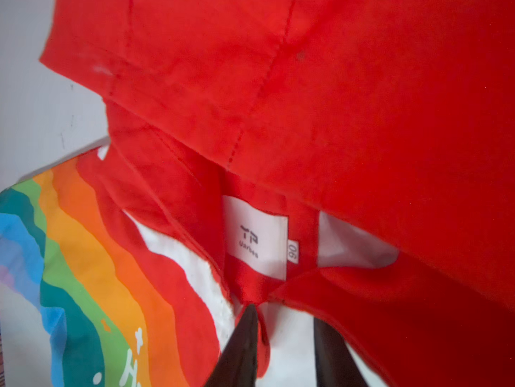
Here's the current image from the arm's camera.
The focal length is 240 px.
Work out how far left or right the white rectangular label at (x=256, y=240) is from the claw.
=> 18 millimeters to the left
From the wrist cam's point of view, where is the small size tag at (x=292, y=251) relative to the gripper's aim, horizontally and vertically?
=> 0 millimeters to the right and 14 millimeters up
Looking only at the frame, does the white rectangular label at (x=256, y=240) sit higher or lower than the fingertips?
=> higher
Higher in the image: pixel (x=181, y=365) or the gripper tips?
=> the gripper tips
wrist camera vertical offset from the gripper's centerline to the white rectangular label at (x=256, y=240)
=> 12 millimeters up
